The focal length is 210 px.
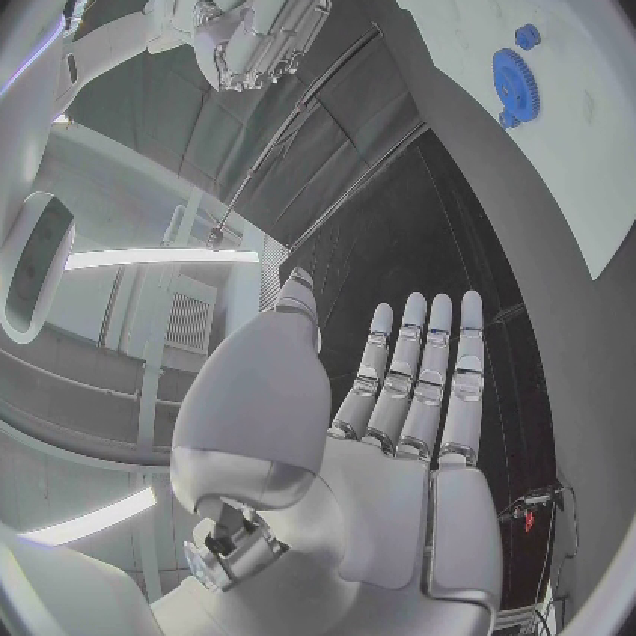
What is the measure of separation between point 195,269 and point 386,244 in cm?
209.1

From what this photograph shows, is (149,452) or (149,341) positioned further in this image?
(149,341)

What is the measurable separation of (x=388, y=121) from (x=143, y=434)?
231.2 centimetres

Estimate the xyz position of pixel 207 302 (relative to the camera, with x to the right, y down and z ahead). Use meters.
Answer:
(-1.188, -0.138, 2.014)

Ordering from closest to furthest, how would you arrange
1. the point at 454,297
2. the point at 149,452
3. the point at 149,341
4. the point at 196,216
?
the point at 454,297
the point at 149,452
the point at 149,341
the point at 196,216

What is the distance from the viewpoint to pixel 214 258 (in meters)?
1.374

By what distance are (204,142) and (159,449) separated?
6.054ft

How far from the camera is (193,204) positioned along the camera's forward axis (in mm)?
2266

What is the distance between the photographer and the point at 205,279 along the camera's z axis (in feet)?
6.989

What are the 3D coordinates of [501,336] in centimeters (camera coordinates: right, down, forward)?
(68.4, 5.5, 58.5)

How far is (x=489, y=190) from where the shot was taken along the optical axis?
0.998 ft

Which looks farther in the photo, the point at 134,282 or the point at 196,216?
the point at 196,216

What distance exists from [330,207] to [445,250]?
78.2 cm

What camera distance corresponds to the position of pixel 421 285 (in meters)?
0.750

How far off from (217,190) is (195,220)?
60.59 inches

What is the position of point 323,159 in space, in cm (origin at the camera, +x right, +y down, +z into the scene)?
(3.0, -72.2, 103.3)

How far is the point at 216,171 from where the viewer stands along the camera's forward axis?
1040 millimetres

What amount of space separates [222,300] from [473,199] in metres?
2.334

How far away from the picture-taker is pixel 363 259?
35.99 inches

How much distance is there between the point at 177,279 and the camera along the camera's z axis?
5.963 feet

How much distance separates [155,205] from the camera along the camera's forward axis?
1.983 m

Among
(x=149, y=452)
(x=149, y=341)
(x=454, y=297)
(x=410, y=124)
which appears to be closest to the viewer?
(x=454, y=297)

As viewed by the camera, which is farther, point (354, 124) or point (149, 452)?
point (149, 452)
